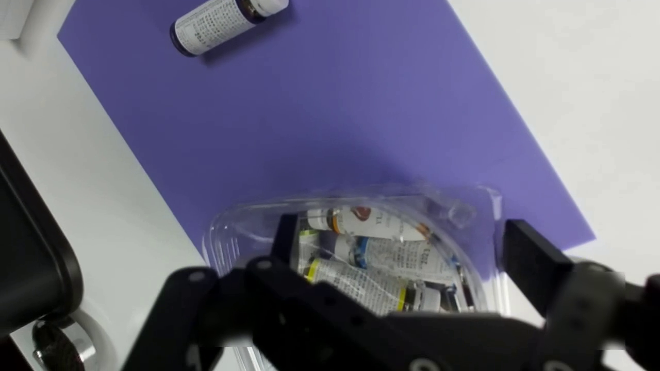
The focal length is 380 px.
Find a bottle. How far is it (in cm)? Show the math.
Position in the image: (358, 220)
Opposite edges: (307, 215), (428, 229)
Size in the image = √((428 − 307)² + (229 − 215)²) = 122 px
Actual size ≈ 7.3 cm
Distance = focal length × actual size / size in the image = 380 × 7.3 / 122 = 22.7 cm
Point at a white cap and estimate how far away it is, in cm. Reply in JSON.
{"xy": [431, 294], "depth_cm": 21.3}
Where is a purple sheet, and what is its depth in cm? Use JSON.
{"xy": [349, 96], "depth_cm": 23.0}
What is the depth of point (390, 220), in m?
0.21
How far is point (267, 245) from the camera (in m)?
0.27
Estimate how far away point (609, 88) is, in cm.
17.6
